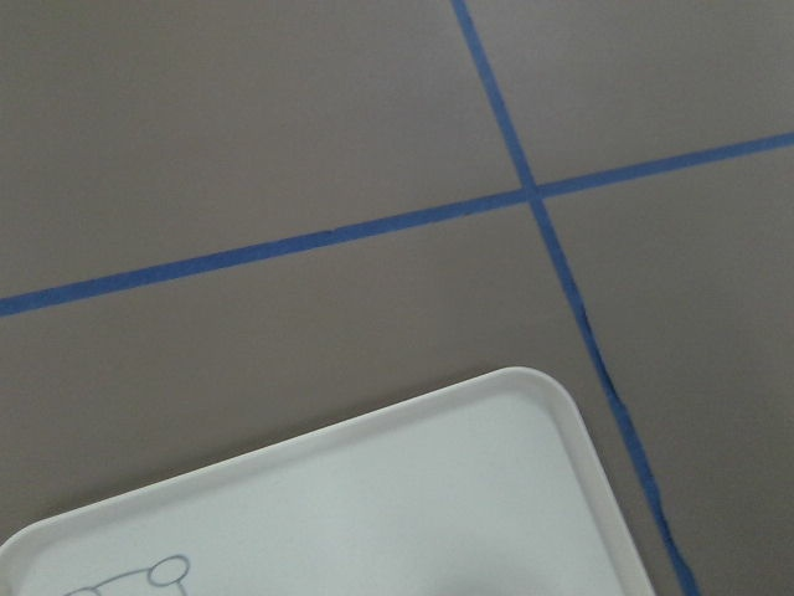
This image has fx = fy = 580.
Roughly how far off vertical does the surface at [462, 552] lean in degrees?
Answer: 90
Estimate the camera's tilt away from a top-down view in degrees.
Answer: 19
